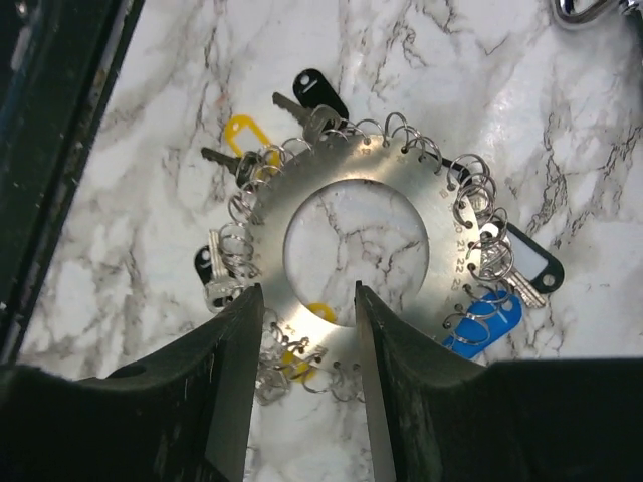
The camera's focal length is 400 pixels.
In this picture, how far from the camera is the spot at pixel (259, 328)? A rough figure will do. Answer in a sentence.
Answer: Looking through the camera, the spot at pixel (259, 328) is about 14 cm away.
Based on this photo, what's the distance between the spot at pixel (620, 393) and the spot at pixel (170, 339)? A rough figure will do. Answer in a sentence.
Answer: The actual distance between the spot at pixel (620, 393) and the spot at pixel (170, 339) is close to 27 cm.
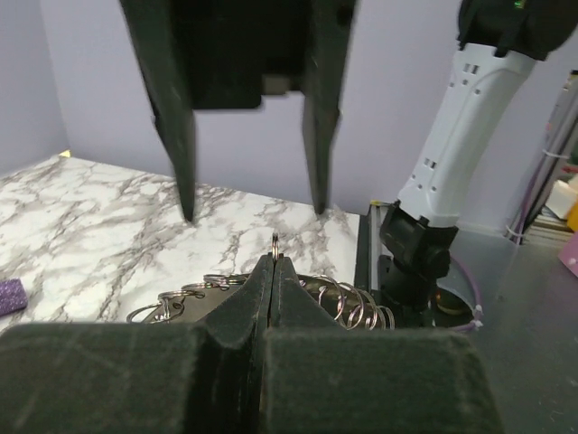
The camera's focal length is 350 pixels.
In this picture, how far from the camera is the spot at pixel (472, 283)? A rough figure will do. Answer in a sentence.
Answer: Looking through the camera, the spot at pixel (472, 283) is about 57 cm away.
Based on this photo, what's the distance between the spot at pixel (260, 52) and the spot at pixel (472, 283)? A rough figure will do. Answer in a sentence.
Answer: The actual distance between the spot at pixel (260, 52) and the spot at pixel (472, 283) is close to 53 cm.
